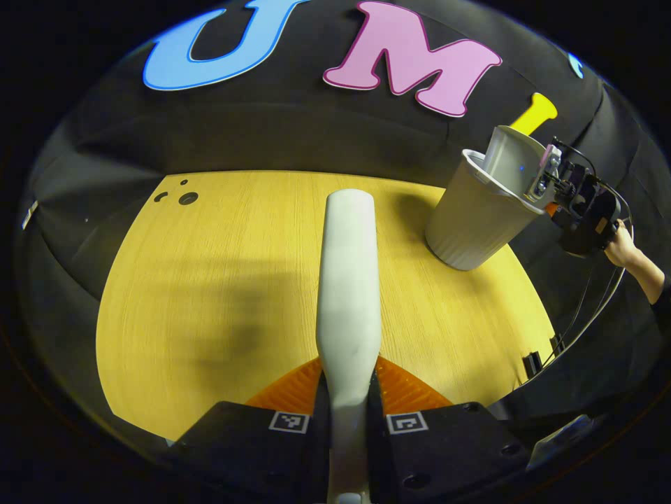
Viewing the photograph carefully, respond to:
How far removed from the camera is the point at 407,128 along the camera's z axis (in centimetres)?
46.9

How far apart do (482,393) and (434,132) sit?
0.707m

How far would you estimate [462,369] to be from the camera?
1.043 ft

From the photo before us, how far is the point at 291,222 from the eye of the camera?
0.485 metres

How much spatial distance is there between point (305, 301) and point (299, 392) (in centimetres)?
28.2

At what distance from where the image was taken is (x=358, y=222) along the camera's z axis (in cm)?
13.4

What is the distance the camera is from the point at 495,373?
311 mm

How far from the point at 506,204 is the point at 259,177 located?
60.0 centimetres

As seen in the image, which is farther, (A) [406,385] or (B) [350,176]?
(B) [350,176]

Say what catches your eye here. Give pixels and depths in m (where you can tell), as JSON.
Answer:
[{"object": "yellow wooden desktop", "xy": [234, 293], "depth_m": 0.354}, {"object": "small broom", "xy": [348, 280], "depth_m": 0.115}, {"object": "dark sleeve", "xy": [664, 293]}, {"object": "bin", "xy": [475, 220], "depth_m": 0.372}]

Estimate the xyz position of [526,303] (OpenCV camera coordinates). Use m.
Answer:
(0.542, 0.164, 0.447)

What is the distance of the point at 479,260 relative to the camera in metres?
0.441

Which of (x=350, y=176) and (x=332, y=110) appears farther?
(x=350, y=176)

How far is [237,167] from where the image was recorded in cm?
54.1

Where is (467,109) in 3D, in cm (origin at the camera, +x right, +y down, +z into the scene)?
(33.6, -42.3, 38.8)

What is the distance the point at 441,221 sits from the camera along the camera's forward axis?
45.4cm

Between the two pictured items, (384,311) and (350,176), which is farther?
(350,176)

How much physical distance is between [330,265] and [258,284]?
0.290 m
